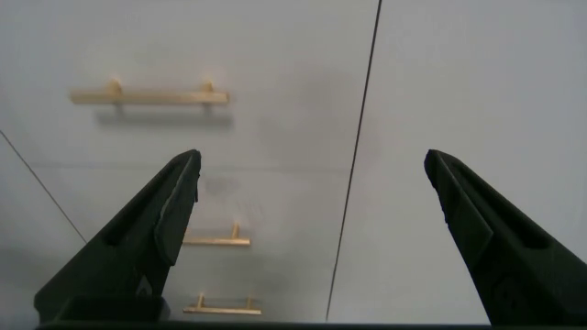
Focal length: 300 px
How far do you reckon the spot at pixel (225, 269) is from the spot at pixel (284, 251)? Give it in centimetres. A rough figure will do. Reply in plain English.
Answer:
The distance from the spot at pixel (225, 269) to the spot at pixel (284, 251) is 12 cm.
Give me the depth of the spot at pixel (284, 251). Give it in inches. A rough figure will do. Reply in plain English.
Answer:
Measured from the camera, the spot at pixel (284, 251) is 19 in away.
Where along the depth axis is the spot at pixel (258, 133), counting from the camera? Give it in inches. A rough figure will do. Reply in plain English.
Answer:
The distance between the lens and the spot at pixel (258, 133) is 12 in.
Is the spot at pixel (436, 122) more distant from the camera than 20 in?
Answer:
No.
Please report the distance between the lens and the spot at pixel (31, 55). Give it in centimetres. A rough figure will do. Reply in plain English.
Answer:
The camera sees the spot at pixel (31, 55) at a depth of 25 cm.
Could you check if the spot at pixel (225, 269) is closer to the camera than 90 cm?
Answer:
Yes.
